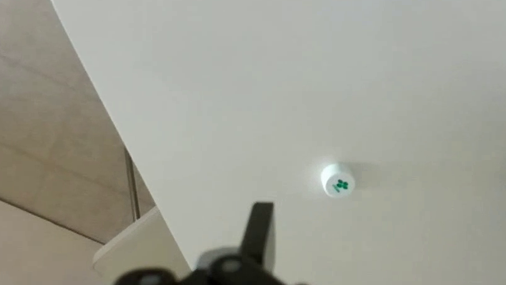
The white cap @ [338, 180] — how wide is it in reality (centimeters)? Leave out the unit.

2.9

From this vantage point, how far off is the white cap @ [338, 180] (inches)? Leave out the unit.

16.6

